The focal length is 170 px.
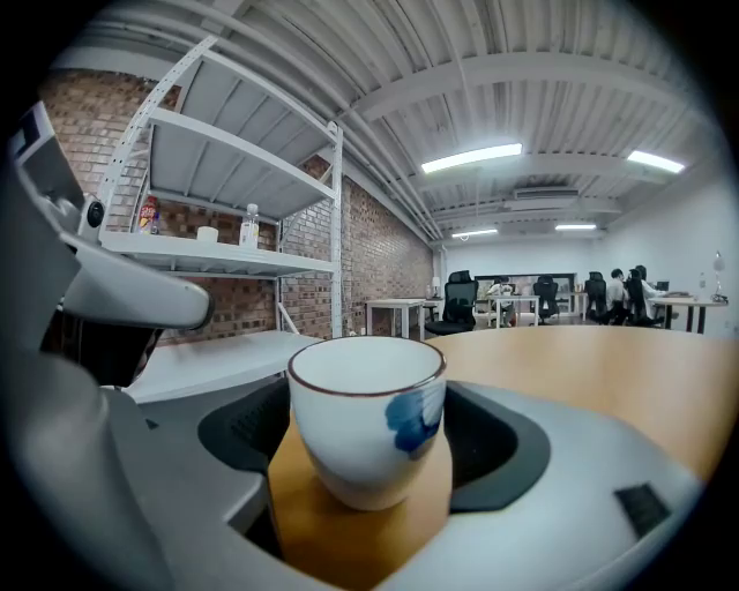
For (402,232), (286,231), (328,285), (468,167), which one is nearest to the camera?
(286,231)

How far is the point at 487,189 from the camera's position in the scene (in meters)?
2.55

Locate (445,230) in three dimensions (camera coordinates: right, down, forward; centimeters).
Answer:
(191.4, -162.8, 406.3)

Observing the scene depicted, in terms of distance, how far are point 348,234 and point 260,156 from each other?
1.37m

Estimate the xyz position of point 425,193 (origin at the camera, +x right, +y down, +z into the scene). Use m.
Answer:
(1.057, -1.913, 2.939)

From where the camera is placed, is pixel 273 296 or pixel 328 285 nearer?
pixel 273 296

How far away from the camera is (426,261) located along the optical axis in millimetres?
4358

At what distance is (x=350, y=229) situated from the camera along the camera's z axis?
1867mm

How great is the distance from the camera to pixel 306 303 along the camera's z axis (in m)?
1.41

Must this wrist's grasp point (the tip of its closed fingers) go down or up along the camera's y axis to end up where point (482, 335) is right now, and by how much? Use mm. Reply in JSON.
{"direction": "down", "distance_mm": 60}

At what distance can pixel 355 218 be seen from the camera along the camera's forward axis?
1932mm

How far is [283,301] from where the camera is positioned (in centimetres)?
122.0

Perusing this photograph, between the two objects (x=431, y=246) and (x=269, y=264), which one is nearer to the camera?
(x=269, y=264)

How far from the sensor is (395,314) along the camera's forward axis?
107.87 inches

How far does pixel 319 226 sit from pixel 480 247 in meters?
4.07

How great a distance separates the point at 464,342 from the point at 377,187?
2.58 meters

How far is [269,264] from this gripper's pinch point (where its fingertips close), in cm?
63.7

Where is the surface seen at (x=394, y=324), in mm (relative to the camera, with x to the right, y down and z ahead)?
(390, 481, 2698)

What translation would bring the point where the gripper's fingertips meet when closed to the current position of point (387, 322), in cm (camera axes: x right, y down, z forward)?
(27.3, 36.9, 245.8)

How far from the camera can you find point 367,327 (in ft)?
6.93

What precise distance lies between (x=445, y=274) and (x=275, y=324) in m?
4.31

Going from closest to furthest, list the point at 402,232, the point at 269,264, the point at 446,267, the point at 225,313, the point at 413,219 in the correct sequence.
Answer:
the point at 269,264 → the point at 225,313 → the point at 402,232 → the point at 413,219 → the point at 446,267

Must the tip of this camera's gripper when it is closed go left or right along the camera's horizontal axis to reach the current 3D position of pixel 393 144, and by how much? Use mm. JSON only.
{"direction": "right", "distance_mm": 311}

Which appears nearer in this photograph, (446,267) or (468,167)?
(468,167)

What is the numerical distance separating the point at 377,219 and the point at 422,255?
2.08 m

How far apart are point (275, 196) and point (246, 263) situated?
0.48 m

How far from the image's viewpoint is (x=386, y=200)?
256.0cm
